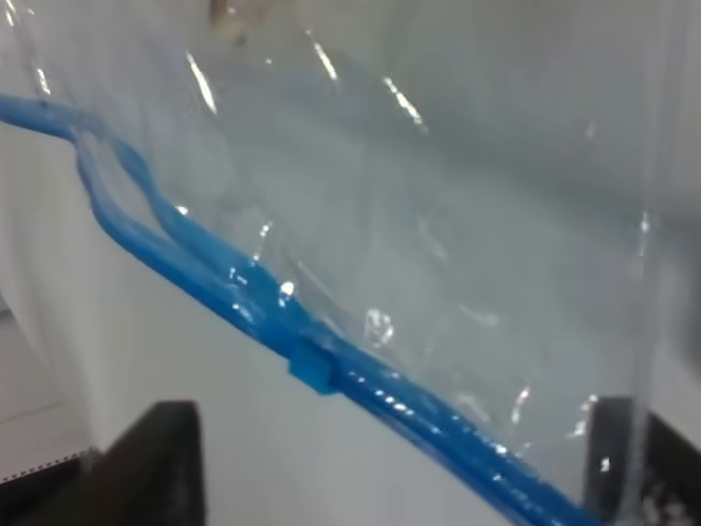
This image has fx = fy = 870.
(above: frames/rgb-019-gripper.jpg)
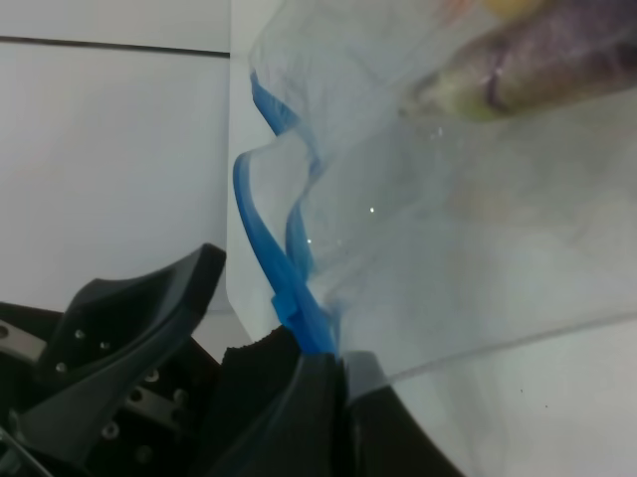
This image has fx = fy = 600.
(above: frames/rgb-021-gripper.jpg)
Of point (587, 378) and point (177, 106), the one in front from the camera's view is point (587, 378).
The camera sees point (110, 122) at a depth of 742 millimeters.
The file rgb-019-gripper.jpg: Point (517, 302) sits 163 millimeters from the camera.
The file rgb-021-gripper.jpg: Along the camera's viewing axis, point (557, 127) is 239 millimeters out.
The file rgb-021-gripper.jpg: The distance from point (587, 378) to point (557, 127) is 98 millimeters.
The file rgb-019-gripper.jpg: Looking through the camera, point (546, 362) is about 161 millimeters away.
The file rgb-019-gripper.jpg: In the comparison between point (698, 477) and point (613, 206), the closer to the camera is point (698, 477).
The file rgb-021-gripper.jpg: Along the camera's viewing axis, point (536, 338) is 256 millimeters out.
